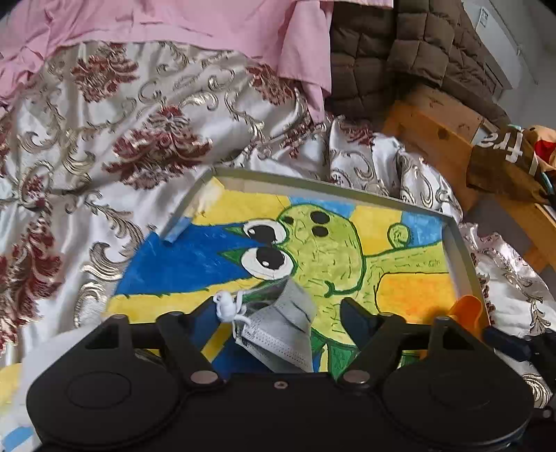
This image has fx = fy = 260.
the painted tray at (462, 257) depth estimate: 0.274 m
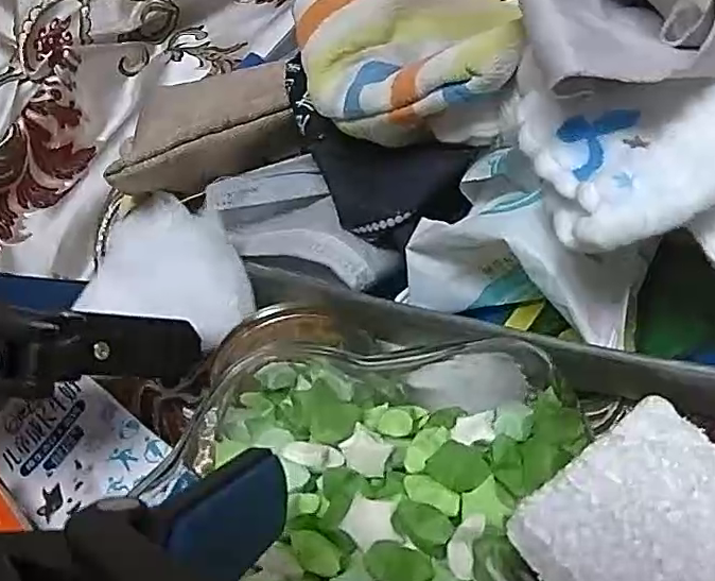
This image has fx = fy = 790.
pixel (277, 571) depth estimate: 0.176 m
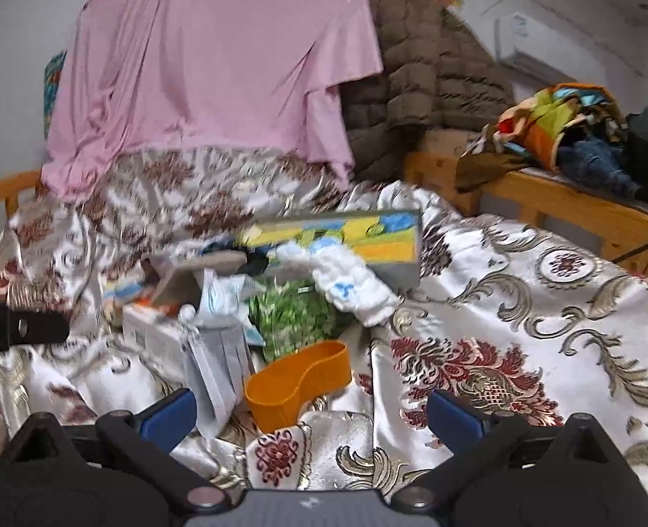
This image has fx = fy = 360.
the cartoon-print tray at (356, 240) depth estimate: 0.635 m
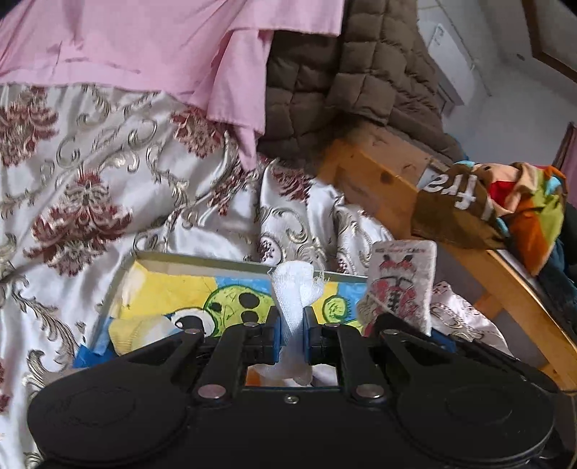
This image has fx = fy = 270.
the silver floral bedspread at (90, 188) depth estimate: 0.292 m
